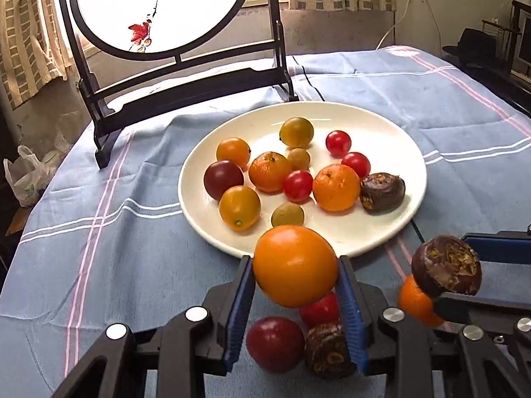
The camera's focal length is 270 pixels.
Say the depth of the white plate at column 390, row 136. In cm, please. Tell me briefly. The white plate at column 390, row 136 lies at roughly 30.3 centimeters from the camera.
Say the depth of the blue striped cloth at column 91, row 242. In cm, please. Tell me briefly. The blue striped cloth at column 91, row 242 lies at roughly 24.5 centimeters from the camera.
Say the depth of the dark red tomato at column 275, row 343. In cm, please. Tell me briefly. The dark red tomato at column 275, row 343 lies at roughly 14.5 centimeters from the camera.
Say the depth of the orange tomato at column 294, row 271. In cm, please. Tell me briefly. The orange tomato at column 294, row 271 lies at roughly 10.0 centimeters from the camera.
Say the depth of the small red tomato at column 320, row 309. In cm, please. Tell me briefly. The small red tomato at column 320, row 309 lies at roughly 16.6 centimeters from the camera.
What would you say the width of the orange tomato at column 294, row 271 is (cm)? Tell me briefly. In reality, the orange tomato at column 294, row 271 is 3.3 centimeters wide.
